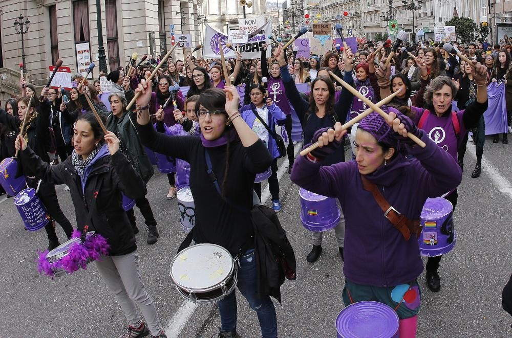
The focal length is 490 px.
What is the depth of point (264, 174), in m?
6.129
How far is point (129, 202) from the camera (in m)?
5.465
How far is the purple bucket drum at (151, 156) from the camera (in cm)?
774.2
